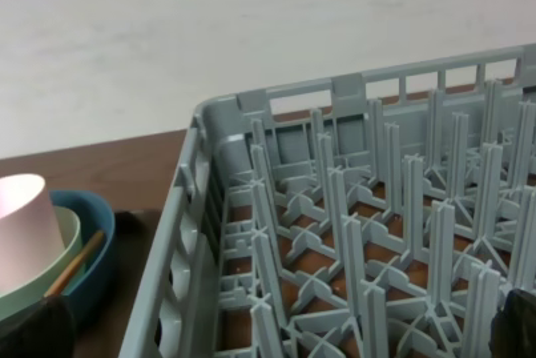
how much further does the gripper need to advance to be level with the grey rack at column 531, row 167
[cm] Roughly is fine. 29 centimeters
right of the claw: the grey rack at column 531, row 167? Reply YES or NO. YES
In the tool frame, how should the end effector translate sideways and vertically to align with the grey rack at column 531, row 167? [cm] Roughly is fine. right: 23 centimeters / down: 9 centimeters
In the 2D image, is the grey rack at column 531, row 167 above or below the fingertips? above
